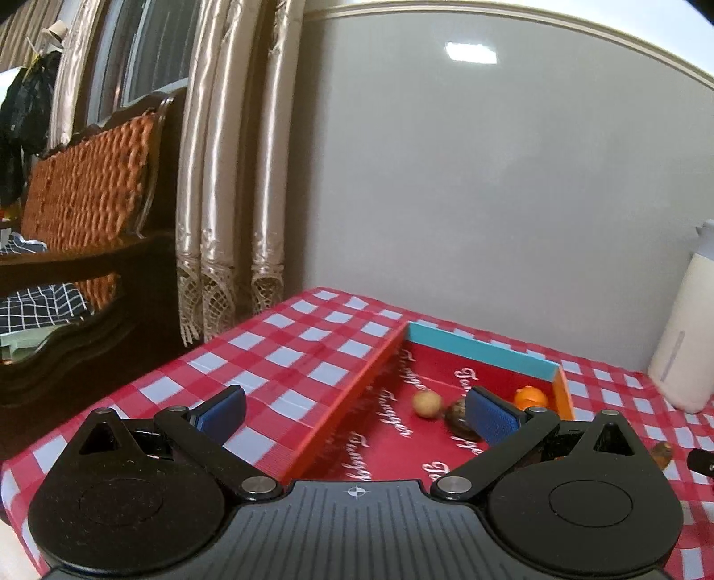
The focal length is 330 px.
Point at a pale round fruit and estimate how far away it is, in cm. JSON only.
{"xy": [427, 403], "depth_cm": 27.3}
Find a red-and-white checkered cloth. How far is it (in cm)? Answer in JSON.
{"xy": [293, 357], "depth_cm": 35.5}
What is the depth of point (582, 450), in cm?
6.4
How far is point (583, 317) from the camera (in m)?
0.445
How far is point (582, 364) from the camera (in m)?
0.400
